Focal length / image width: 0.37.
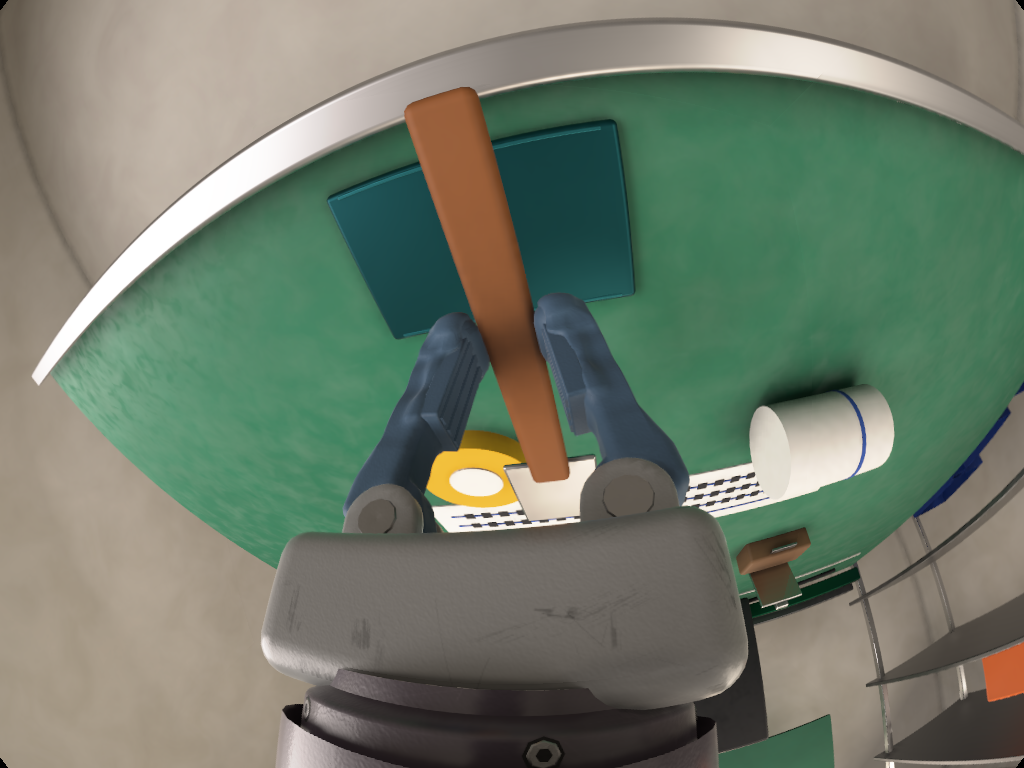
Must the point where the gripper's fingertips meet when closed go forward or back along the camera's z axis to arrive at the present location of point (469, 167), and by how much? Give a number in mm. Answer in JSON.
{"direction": "back", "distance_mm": 42}

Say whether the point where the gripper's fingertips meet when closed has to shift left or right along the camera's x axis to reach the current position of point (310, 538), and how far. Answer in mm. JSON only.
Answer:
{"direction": "left", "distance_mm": 34}

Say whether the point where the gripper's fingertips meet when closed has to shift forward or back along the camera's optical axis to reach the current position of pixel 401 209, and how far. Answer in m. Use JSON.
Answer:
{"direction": "forward", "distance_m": 0.085}

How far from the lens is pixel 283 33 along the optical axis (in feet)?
1.844

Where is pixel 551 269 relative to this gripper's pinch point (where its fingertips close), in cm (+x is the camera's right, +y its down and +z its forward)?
(2.6, -5.6, 11.3)

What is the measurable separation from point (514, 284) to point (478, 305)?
0.49 inches

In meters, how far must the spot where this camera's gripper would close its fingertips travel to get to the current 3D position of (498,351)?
0.008

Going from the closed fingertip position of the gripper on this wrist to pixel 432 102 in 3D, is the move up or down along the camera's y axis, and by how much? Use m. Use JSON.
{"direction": "up", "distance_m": 0.047}

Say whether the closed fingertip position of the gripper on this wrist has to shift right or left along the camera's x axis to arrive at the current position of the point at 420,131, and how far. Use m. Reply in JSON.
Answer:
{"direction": "left", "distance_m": 0.021}

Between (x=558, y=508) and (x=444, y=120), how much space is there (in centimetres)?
18.9

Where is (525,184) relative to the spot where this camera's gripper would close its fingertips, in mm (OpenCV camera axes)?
(8, -97, 75)

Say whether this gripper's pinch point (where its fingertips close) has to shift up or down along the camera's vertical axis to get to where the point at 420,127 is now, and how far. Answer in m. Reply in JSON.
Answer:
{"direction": "up", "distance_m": 0.043}

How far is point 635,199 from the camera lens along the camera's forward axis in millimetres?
206

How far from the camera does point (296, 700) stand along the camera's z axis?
68.52 inches

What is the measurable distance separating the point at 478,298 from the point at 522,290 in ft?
0.042

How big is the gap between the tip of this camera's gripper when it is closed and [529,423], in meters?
0.039

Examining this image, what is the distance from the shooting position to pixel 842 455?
256mm

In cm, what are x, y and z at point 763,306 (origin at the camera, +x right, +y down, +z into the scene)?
(19.9, -6.1, 25.3)

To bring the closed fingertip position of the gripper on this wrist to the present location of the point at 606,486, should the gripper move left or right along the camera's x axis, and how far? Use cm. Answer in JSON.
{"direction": "right", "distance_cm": 1.7}

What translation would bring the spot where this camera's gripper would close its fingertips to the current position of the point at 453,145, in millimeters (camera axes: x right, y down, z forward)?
(-13, -39, -46)
